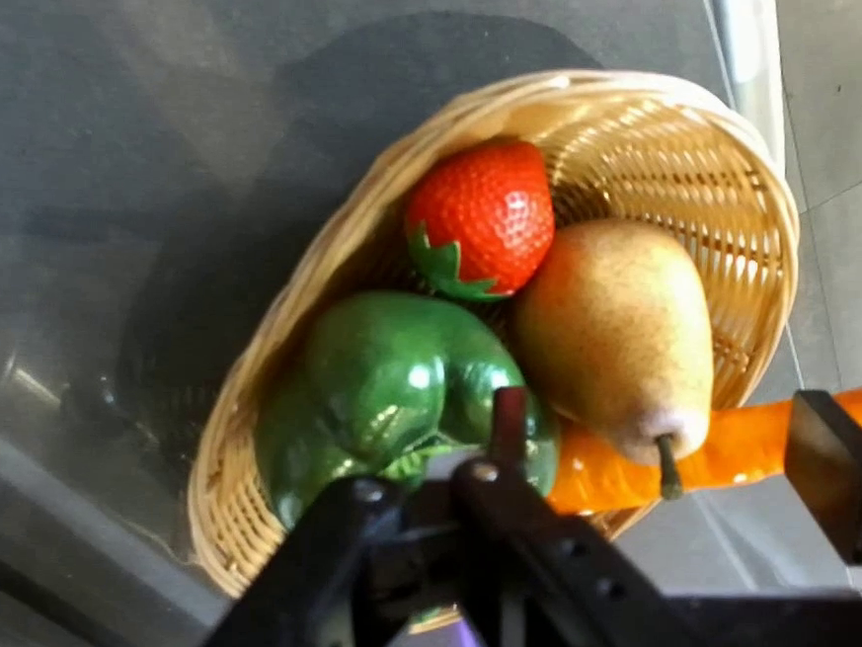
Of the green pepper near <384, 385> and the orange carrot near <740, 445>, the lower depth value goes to the green pepper.
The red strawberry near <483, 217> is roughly 4.1 centimetres across.
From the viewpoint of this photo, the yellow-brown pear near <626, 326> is 19.8 centimetres away.
